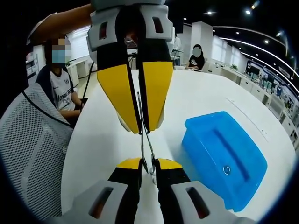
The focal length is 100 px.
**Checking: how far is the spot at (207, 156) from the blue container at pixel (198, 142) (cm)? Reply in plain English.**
Straight-line distance, the spot at (207, 156) to the blue container at pixel (198, 142): 2.4 centimetres.

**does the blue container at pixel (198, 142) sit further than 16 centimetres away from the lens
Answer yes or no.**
no

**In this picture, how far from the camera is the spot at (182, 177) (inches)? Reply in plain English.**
The distance from the camera to the spot at (182, 177) is 2.5 inches.

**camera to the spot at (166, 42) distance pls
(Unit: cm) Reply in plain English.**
The estimated depth of the spot at (166, 42) from the camera is 6.0 centimetres.

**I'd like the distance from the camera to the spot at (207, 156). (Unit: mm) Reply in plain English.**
From the lens, the spot at (207, 156) is about 104 millimetres away.

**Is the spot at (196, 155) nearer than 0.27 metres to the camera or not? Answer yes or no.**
yes

